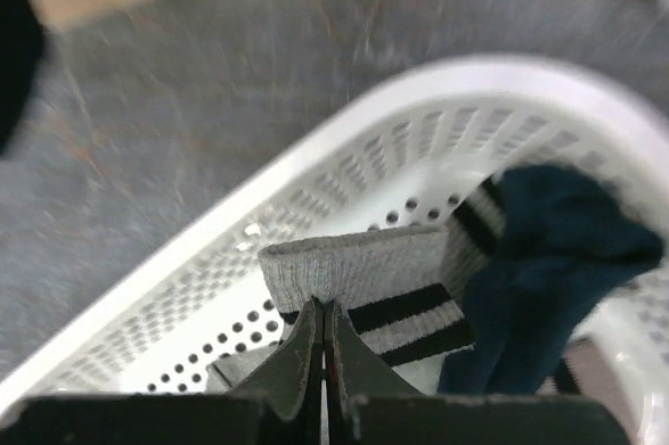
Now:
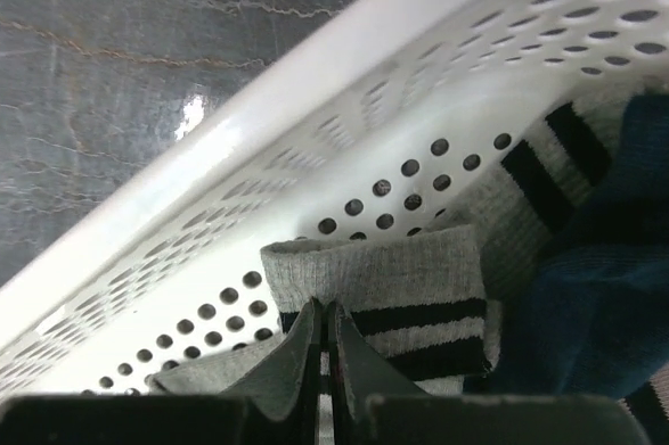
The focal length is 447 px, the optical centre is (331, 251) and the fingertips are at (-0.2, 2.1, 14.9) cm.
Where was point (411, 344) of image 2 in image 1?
[402, 336]
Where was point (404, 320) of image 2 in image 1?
[393, 312]
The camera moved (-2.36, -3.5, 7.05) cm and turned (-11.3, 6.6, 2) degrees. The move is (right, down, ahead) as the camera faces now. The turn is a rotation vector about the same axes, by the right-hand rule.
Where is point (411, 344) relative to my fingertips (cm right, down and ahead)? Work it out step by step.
Match in image 1: (402, 336)
Lens distortion: small
With the camera's turn undone = (402, 336) rotated by (11.3, -6.6, -2) degrees = (350, 245)
Disparity in y = 245 − 344 = -99 px
Pixels from centre = 245 − 251 = -6 px
Depth = (focal length × move down − pixels from centre × move ahead) ÷ disparity = (447 × (-3.5) − (-6) × 7.05) ÷ (-99) = (-1564.5 − (-42.3)) ÷ (-99) = -1522.2 ÷ (-99) = 15.4 cm
Right of the camera = (x − centre x) × depth ÷ focal length = (411 − 331) × 15.4 ÷ 447 = 2.8 cm
Down from the camera = (y − centre y) × depth ÷ focal length = (344 − 251) × 15.4 ÷ 447 = 3.2 cm
From the fingertips = (right, down, depth) − fingertips = (2.8, 3.2, 15.4) − (-0.2, 2.1, 14.9) = (3.0, 1.1, 0.5) cm
Would the fingertips close on that exact spot? maybe
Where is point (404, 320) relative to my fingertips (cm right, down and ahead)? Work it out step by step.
Match in image 1: (393, 312)
Lens distortion: small
With the camera's turn undone = (393, 312) rotated by (11.3, -6.6, -2) degrees = (341, 222)
Disparity in y = 222 − 320 = -98 px
Pixels from centre = 222 − 251 = -29 px
Depth = (focal length × move down − pixels from centre × move ahead) ÷ disparity = (447 × (-3.5) − (-29) × 7.05) ÷ (-98) = (-1564.5 − (-204.45)) ÷ (-98) = -1360.05 ÷ (-98) = 13.9 cm
Right of the camera = (x − centre x) × depth ÷ focal length = (404 − 331) × 13.9 ÷ 447 = 2.3 cm
Down from the camera = (y − centre y) × depth ÷ focal length = (320 − 251) × 13.9 ÷ 447 = 2.1 cm
From the fingertips = (right, down, depth) − fingertips = (2.3, 2.1, 13.9) − (-0.2, 2.1, 14.9) = (2.5, 0.0, -1.0) cm
Would the fingertips close on that exact spot? maybe
